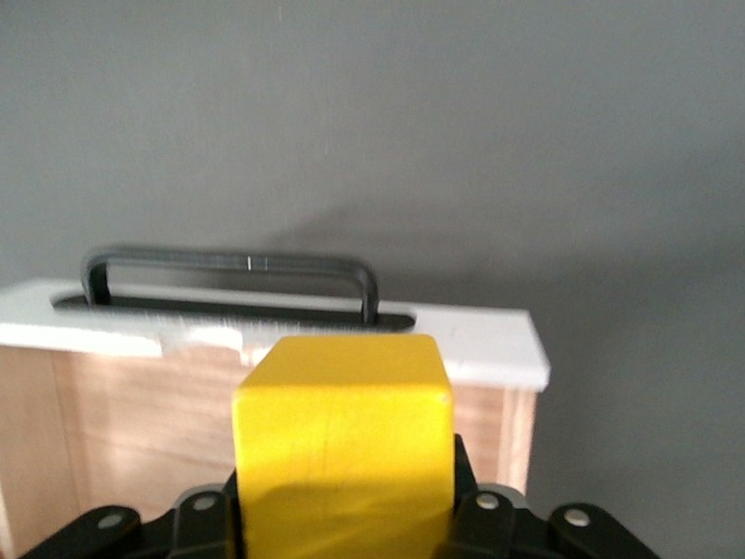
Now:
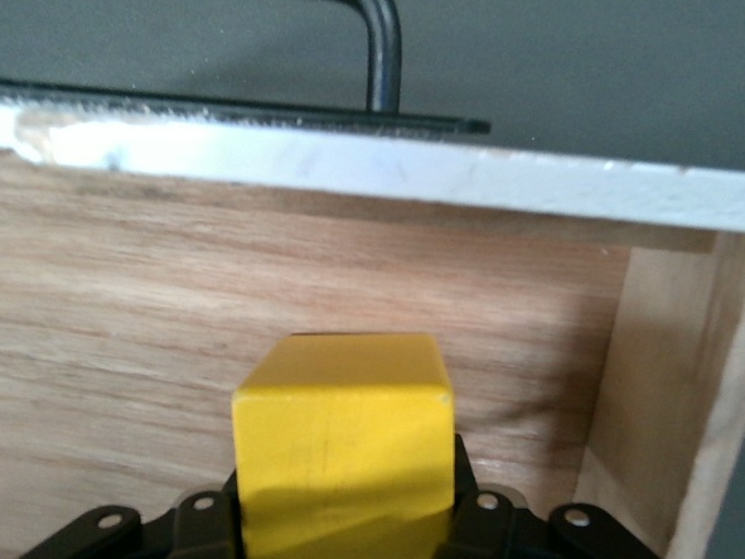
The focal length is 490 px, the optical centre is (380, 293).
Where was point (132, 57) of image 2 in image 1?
[239, 228]
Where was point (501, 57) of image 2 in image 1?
[461, 217]
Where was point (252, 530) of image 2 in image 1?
moved
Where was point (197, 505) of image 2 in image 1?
on the gripper
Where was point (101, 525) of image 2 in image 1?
on the gripper
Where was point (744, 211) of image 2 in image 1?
[490, 377]
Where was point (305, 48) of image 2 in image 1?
[340, 218]
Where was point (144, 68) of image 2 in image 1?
[246, 233]
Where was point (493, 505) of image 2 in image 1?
on the gripper
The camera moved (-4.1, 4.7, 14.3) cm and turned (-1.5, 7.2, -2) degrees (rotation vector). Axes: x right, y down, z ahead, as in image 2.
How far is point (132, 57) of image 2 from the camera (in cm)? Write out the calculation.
In image 1: (239, 228)
Lens distortion: small
With the camera's turn undone = (239, 228) rotated by (1.5, -7.2, 2) degrees = (171, 205)
Disparity in y = 205 - 57 = 148 px
Pixels from centre = 205 - 293 = -88 px
Depth = (focal length * move down - pixels from centre * move ahead) / disparity = (490 * 4.7 - (-88) * 14.3) / 148 = (2303 - (-1258.4)) / 148 = 3561.4 / 148 = 24.1 cm
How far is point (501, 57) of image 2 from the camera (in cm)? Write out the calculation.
In image 1: (461, 217)
Lens distortion: small
With the camera's turn undone = (461, 217) rotated by (1.5, -7.2, 2) degrees = (402, 207)
Disparity in y = 207 - 57 = 150 px
Pixels from centre = 207 - 293 = -86 px
Depth = (focal length * move down - pixels from centre * move ahead) / disparity = (490 * 4.7 - (-86) * 14.3) / 150 = (2303 - (-1229.8)) / 150 = 3532.8 / 150 = 23.6 cm
